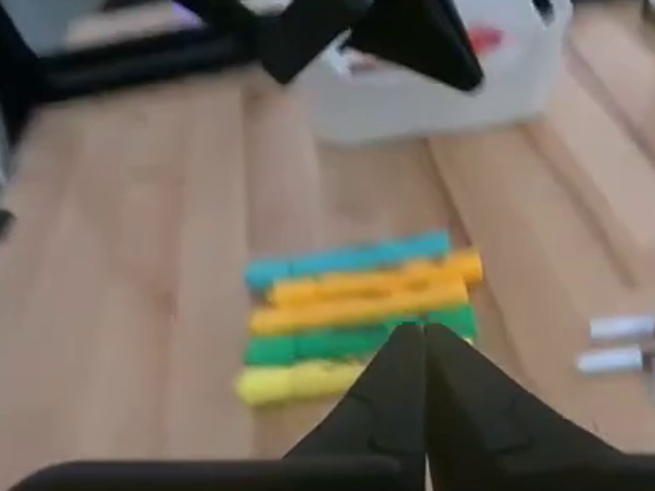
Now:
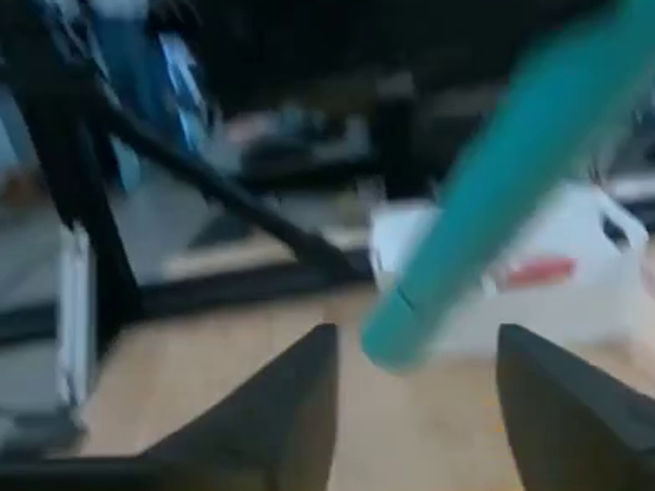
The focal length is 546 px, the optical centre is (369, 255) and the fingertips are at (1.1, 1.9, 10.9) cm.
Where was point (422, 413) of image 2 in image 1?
[341, 196]
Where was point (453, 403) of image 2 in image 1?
[371, 187]
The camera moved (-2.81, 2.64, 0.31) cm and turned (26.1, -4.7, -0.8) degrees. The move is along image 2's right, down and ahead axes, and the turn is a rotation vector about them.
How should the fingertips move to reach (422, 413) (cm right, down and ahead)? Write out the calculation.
Same point in image 1: (341, 196)
Lens distortion: small
Without the rotation = (341, 196) rotated by (-26.1, 4.7, 0.8) degrees = (385, 453)
Shift in y = 453 - 413 = 40 px
Pixels from centre = 453 - 255 = 198 px
Depth = (focal length · move down - pixels from centre · move ahead) / shift = (546 · 2.64 - 198 · 0.31) / 40 = (1441.44 - 61.38) / 40 = 1380.06 / 40 = 34.5 cm
Right of the camera = (x - centre x) · depth / focal length = (422 - 369) · 34.5 / 546 = 3.3 cm
Down from the camera = (y - centre y) · depth / focal length = (413 - 255) · 34.5 / 546 = 10.0 cm
Offset = (right, down, depth) - fingertips = (3.3, 10.0, 34.5) - (1.1, 1.9, 10.9) = (2.2, 8.1, 23.6) cm
Between the fingers? no
